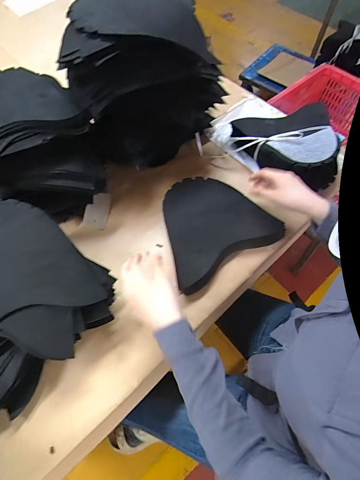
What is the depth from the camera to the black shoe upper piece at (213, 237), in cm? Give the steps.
Edge pixels: (178, 288), (283, 222)
Actual size across the line of sight ≈ 27.3 cm
Size in pixels = sqrt((283 - 178)^2 + (288 - 222)^2) = 124 px
Focal length ≈ 270 px
Distance from the camera = focal length * actual size / size in pixels = 270 * 27.3 / 124 = 59.4 cm
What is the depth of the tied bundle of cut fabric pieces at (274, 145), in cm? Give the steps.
Edge pixels: (210, 124), (337, 166)
Actual size across the line of sight ≈ 34.0 cm
Size in pixels = sqrt((337 - 210)^2 + (166 - 124)^2) = 134 px
Distance from the camera = focal length * actual size / size in pixels = 270 * 34.0 / 134 = 68.5 cm
